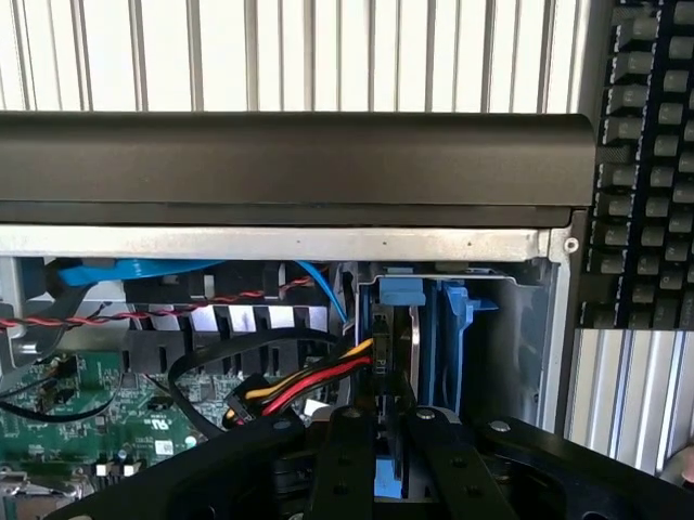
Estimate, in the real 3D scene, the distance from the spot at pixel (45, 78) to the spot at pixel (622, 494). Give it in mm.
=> 387
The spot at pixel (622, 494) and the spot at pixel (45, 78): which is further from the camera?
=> spot at pixel (45, 78)
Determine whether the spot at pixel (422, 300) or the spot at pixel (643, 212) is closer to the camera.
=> spot at pixel (422, 300)
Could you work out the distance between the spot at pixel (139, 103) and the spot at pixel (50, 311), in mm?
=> 189
